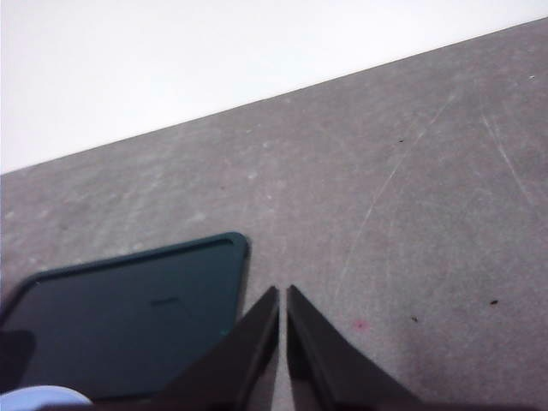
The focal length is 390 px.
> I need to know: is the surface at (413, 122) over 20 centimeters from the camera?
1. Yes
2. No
1. Yes
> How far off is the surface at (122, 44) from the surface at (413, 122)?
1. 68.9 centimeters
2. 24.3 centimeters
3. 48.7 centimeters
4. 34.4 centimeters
3. 48.7 centimeters
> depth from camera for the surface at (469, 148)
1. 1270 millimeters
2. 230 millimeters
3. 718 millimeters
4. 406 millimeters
4. 406 millimeters
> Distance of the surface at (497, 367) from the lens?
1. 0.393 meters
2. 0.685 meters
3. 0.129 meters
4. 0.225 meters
4. 0.225 meters
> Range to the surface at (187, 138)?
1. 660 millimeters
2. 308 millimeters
1. 660 millimeters
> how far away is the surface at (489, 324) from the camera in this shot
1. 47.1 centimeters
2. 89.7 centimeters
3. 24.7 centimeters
3. 24.7 centimeters
